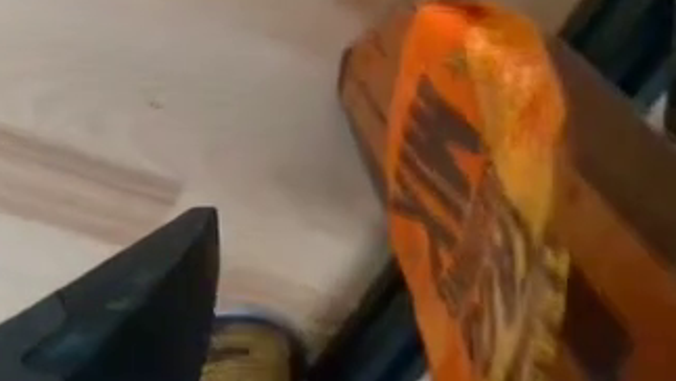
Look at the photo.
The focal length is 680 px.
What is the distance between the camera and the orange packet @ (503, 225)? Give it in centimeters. About 10.0 centimeters.
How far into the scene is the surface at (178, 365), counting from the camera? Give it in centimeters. Roughly 8.4 centimeters.
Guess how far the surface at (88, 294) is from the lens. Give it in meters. Maybe 0.073 meters.
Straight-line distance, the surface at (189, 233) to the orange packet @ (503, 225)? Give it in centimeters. They're about 4.5 centimeters apart.
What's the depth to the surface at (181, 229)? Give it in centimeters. That's 9.2 centimeters.
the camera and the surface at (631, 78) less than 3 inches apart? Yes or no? no
